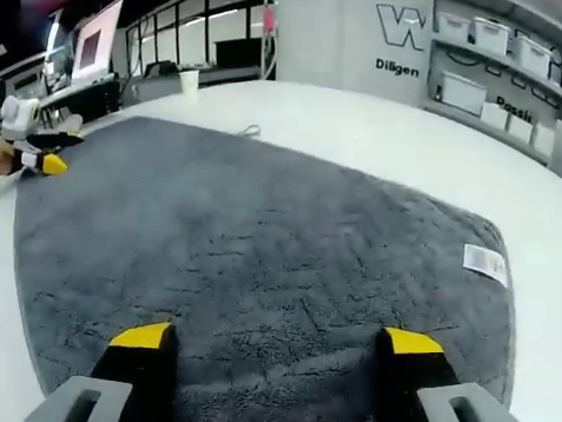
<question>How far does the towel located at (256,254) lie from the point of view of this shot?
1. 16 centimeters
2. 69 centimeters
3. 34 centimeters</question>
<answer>1</answer>
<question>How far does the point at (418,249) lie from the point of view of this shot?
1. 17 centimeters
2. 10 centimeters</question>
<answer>1</answer>
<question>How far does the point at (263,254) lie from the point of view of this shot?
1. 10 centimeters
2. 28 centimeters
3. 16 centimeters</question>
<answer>3</answer>
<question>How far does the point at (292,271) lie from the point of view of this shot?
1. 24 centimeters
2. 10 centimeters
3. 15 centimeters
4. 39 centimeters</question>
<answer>3</answer>
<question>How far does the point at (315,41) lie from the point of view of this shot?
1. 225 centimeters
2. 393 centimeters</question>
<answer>1</answer>
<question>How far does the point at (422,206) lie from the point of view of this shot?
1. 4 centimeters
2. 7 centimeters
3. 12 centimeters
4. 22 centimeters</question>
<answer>4</answer>
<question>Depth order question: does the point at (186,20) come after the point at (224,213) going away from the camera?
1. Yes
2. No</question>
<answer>1</answer>
